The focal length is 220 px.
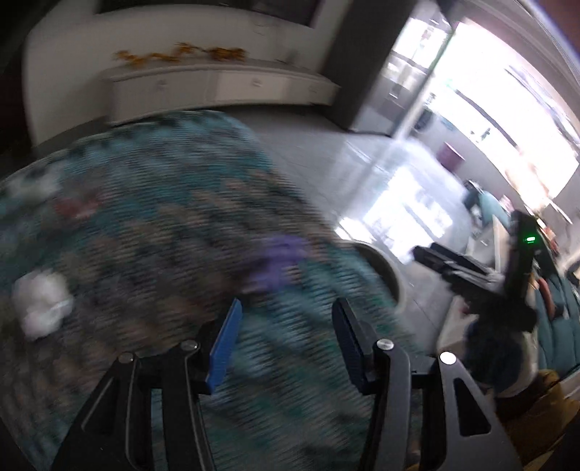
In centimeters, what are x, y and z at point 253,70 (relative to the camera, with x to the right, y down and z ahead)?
(-21.7, -113.7, 111.6)

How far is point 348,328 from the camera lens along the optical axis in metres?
0.089

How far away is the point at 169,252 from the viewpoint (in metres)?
0.196

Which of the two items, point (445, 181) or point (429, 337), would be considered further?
point (445, 181)

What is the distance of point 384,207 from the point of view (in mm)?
1269

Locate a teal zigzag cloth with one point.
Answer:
[145,217]

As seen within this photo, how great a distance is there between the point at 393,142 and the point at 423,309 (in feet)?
7.138

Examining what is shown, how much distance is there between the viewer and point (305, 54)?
1.454 m

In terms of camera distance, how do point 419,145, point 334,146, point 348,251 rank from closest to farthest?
point 348,251, point 334,146, point 419,145

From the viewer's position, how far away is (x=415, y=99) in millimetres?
1919

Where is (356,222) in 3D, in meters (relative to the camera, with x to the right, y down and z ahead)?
(0.354, -0.112, 1.088)

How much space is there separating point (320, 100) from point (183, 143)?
73.59 inches

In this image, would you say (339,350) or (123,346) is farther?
(339,350)

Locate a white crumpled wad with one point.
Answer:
[43,304]

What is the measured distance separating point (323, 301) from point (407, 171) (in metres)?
2.101

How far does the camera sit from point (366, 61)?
1334mm

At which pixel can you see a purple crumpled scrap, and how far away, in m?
(279, 261), 0.230 m

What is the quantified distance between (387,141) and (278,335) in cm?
264.2

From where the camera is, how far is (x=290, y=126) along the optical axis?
1.527m

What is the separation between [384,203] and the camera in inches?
51.02

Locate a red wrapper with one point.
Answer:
[76,207]
